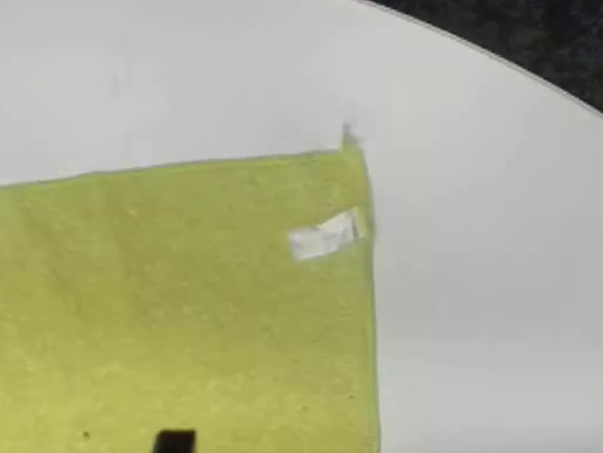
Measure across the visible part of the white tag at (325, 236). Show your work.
Physical size ≈ 4.0 cm
Edge pixels: (289, 248), (362, 224)
Size in the image = √((362 − 289)² + (248 − 224)²) = 77 px
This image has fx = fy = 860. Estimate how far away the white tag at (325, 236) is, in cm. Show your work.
Depth = focal length × physical size / size in the image = 860 × 4.0 / 77 = 44.7 cm
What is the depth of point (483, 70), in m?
0.427
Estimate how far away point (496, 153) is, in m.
0.431
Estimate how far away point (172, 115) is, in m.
0.449
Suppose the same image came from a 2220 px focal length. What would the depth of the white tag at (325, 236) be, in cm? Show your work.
Depth = focal length × physical size / size in the image = 2220 × 4.0 / 77 = 115.3 cm
